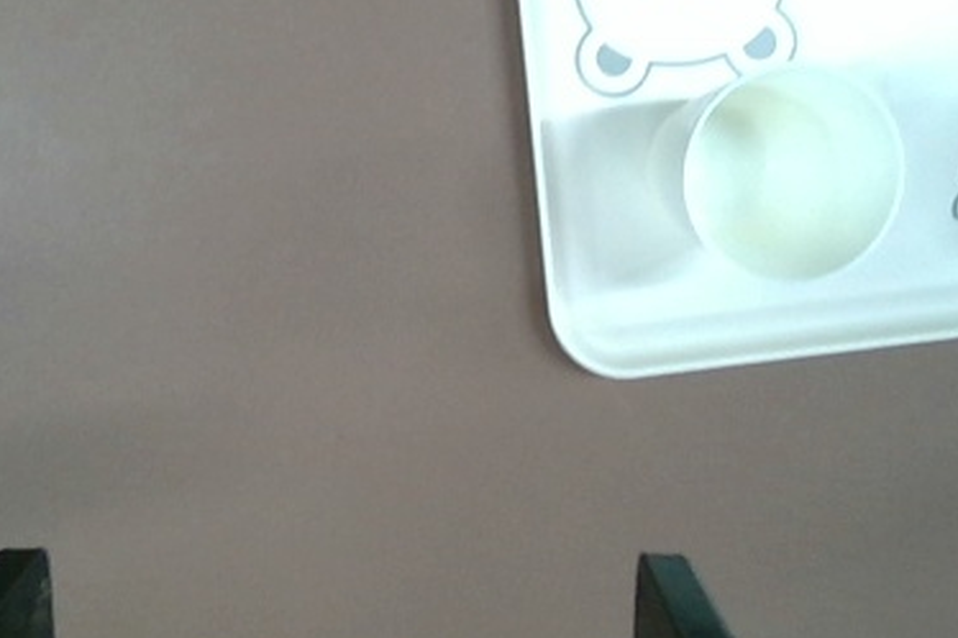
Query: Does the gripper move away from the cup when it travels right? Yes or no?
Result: No.
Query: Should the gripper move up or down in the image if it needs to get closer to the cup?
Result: Up.
